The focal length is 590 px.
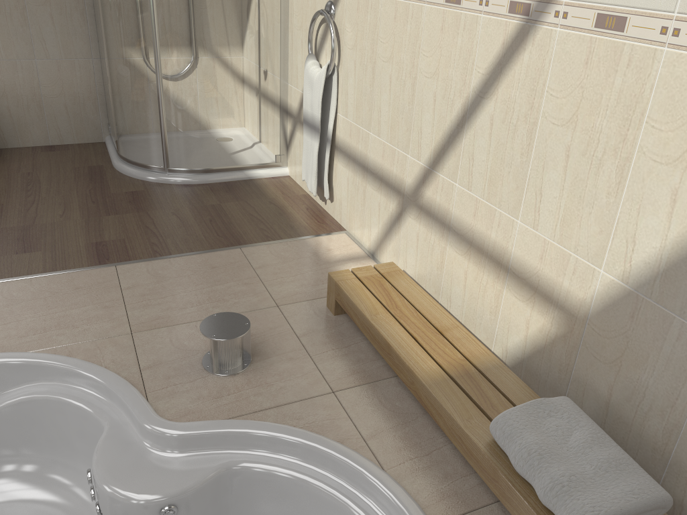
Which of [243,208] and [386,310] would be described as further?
[243,208]

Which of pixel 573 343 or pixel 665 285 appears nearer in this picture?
pixel 665 285

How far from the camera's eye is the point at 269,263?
242cm

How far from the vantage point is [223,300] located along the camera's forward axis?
2.14 metres

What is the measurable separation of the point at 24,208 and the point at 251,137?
1158 millimetres

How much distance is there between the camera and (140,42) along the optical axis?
2.89m

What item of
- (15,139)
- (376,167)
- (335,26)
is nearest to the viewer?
(376,167)

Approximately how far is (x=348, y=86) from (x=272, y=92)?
77 cm

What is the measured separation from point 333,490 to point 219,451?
32 cm

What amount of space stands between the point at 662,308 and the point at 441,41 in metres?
1.05

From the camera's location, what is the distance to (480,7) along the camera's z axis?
5.47 feet

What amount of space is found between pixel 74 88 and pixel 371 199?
7.09 feet

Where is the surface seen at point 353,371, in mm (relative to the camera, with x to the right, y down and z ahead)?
(32, 350, 1820)

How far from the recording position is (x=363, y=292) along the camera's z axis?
1.97 metres

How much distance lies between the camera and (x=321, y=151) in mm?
2814

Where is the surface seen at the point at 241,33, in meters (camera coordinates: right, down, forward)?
(-0.50, -1.11, 2.95)

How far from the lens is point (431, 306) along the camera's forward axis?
6.31ft

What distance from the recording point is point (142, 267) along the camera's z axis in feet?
7.64

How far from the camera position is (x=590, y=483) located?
119cm

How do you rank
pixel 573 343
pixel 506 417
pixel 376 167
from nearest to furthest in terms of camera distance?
pixel 506 417, pixel 573 343, pixel 376 167

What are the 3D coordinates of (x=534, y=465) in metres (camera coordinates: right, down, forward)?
(0.40, 0.44, 1.25)

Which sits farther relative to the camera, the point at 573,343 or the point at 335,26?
the point at 335,26

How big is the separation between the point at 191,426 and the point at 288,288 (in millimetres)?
790
